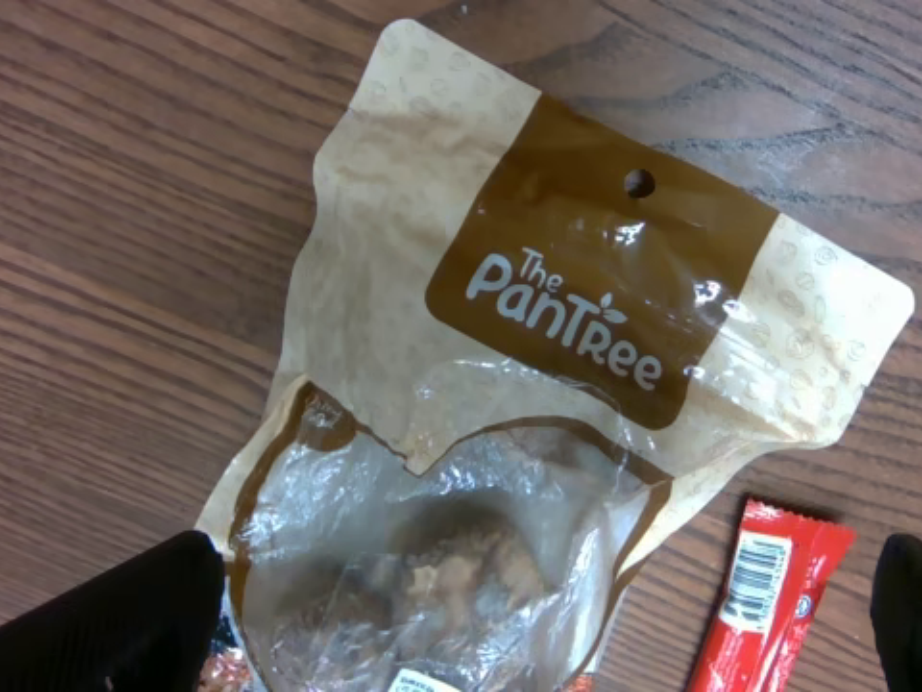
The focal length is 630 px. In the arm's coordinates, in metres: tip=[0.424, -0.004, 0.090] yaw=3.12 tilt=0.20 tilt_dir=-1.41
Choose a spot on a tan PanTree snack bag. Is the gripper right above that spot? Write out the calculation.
Tan PanTree snack bag: at (579, 329)
Spot straight below the gripper: (545, 413)
Offset right in the picture ≈ 0.008 m
Offset up in the picture ≈ 0.022 m
Picture right, in the arm's axes = (cos(yaw), sin(yaw)) = (cos(3.12), sin(3.12)) = (-1.000, 0.022)
Picture up, in the arm's axes = (-sin(yaw), cos(yaw)) = (-0.022, -1.000)
Move = offset right * picture right + offset up * picture up = 0.008 * (-1.000, 0.022) + 0.022 * (-0.022, -1.000) = (-0.008, -0.022) m
Target = tip + move = (0.424, -0.004) + (-0.008, -0.022) = (0.416, -0.026) m
Distance to move = sqrt((-0.008)^2 + (-0.022)^2) = 0.023 m
Lined up (within 0.02 m)? 0.023 >= 0.02, so no
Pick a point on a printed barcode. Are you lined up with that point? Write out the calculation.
Printed barcode: at (761, 556)
Spot straight below the gripper: (545, 413)
Offset right in the picture ≈ 0.066 m
Offset up in the picture ≈ -0.052 m
Picture right, in the arm's axes = (cos(yaw), sin(yaw)) = (cos(3.12), sin(3.12)) = (-1.000, 0.022)
Picture up, in the arm's axes = (-sin(yaw), cos(yaw)) = (-0.022, -1.000)
Move = offset right * picture right + offset up * picture up = 0.066 * (-1.000, 0.022) + (-0.052) * (-0.022, -1.000) = (-0.065, 0.053) m
Target = tip + move = (0.424, -0.004) + (-0.065, 0.053) = (0.359, 0.049) m
Distance to move = sqrt((-0.065)^2 + 0.053^2) = 0.084 m
Lined up (within 0.02 m)? 0.084 >= 0.02, so no
